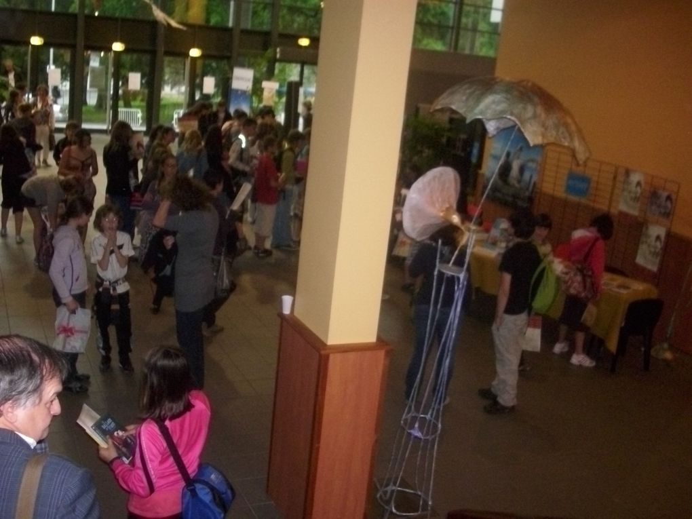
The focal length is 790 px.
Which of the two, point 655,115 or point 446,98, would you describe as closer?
point 446,98

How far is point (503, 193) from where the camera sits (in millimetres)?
11398

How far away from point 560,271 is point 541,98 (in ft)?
10.9

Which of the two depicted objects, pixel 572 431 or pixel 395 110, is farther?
pixel 572 431

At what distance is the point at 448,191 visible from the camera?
15.0ft

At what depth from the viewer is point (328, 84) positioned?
3996 mm

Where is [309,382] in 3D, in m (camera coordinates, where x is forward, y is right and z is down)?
(4.21, -0.20, 0.65)

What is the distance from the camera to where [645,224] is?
8.86 m

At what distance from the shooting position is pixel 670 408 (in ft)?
22.8

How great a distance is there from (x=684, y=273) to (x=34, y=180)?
7.05 metres

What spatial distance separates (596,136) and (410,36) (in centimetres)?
662

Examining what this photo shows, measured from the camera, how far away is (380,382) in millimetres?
4250

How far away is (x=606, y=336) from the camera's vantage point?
7.71 m

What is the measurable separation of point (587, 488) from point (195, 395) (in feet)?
10.5

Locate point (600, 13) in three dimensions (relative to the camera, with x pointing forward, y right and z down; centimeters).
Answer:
(979, 315, -304)

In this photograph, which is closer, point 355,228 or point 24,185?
point 355,228

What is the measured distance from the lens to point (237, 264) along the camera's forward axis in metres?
10.2

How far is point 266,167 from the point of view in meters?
10.4

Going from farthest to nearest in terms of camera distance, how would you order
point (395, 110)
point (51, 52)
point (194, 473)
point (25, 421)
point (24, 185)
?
point (51, 52)
point (24, 185)
point (395, 110)
point (194, 473)
point (25, 421)

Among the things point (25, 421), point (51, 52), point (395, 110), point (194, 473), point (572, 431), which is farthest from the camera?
point (51, 52)

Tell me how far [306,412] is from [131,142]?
21.7 ft

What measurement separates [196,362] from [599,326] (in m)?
4.13

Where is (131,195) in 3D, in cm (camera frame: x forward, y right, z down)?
(950, -256, -77)
